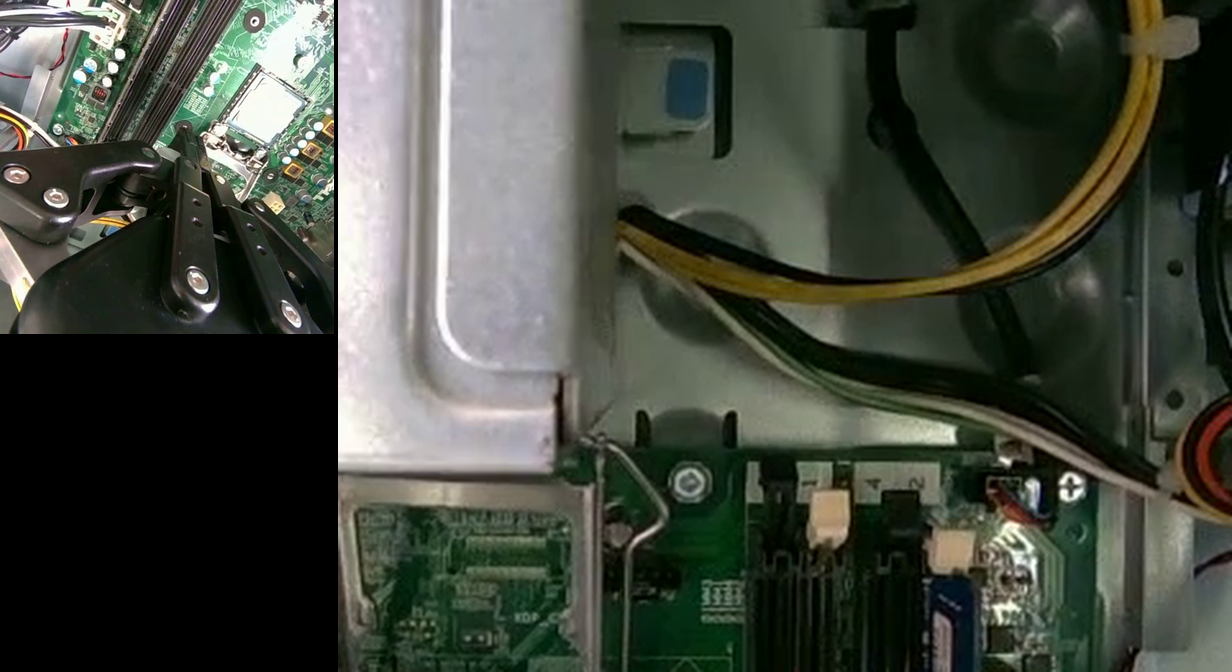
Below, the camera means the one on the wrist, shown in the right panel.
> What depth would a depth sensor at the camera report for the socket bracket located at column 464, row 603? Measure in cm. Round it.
18
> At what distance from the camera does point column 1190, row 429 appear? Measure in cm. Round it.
18
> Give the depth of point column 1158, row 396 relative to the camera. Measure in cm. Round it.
21
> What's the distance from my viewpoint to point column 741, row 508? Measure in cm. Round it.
19
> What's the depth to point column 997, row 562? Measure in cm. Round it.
20
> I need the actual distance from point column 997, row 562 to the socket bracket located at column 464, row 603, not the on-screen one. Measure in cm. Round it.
10
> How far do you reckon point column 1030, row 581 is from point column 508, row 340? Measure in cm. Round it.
17
